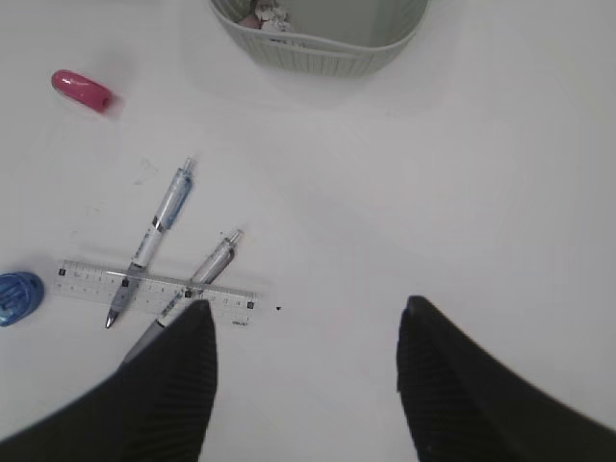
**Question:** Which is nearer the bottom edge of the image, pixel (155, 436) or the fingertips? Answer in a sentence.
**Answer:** Pixel (155, 436) is nearer the bottom of the image than the fingertips.

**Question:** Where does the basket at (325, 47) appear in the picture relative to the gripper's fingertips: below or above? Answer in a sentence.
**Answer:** The basket at (325, 47) appears above the gripper's fingertips in the picture.

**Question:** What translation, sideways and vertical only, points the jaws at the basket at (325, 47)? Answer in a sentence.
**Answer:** Jog 1.8 cm right and 4.3 cm up.

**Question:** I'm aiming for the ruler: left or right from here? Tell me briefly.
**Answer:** Hmm, left.

